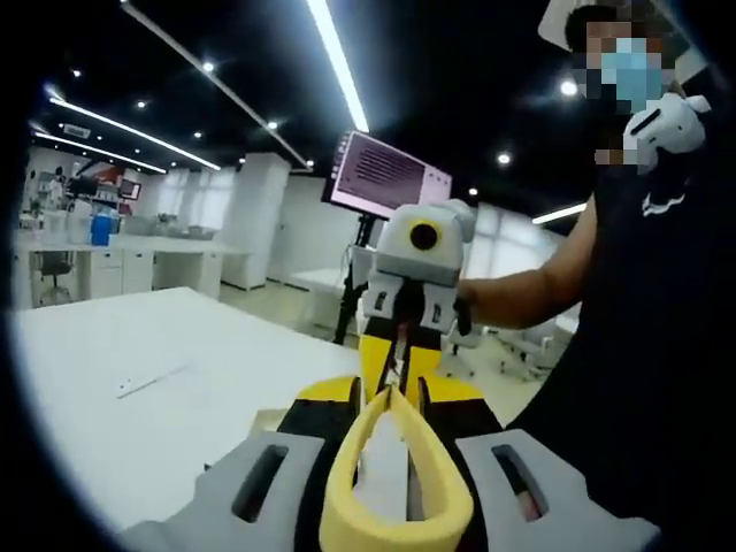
**Which one is less deep in the scene, the spot at pixel (217, 254) or the monitor @ (385, 173)? Reply in plain English.**
The monitor @ (385, 173), by the look of it.

**how far away is the spot at pixel (500, 136) from the camera in this shot
Reply in plain English.**
The spot at pixel (500, 136) sits about 8.3 feet away.

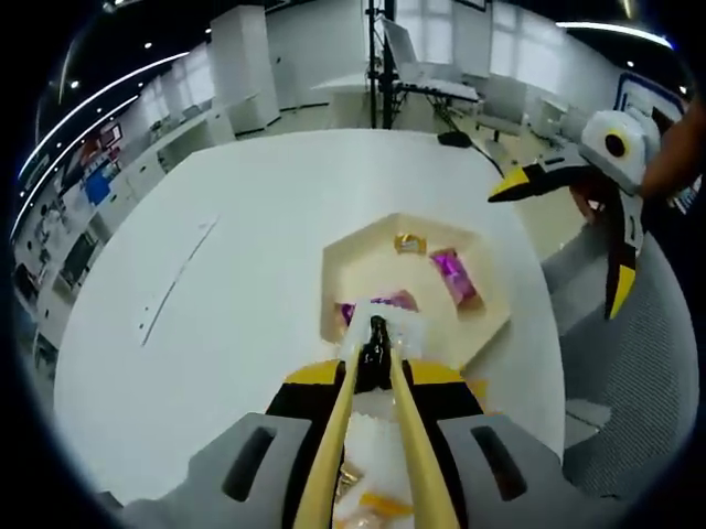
**Which one is less deep in the scene, the hexagonal tray @ (481, 331) or the spot at pixel (194, 282)? Reply in plain English.**
The hexagonal tray @ (481, 331), by the look of it.

**how far away is the spot at pixel (493, 280) from the camera in this shot
Reply in plain English.**
The spot at pixel (493, 280) sits about 0.8 feet away.

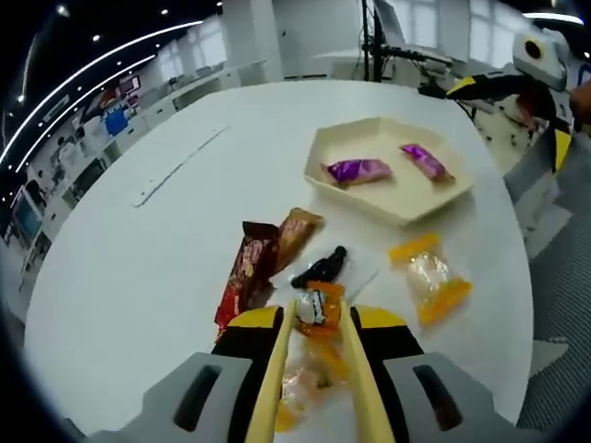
**Which one is less deep in the scene, the spot at pixel (246, 184) or the orange packet @ (431, 276)? Reply in plain English.**
The orange packet @ (431, 276), by the look of it.

**how far away is the white strip @ (175, 166) from the camera in this shot
Reply in plain English.**
The white strip @ (175, 166) sits about 1.2 feet away.

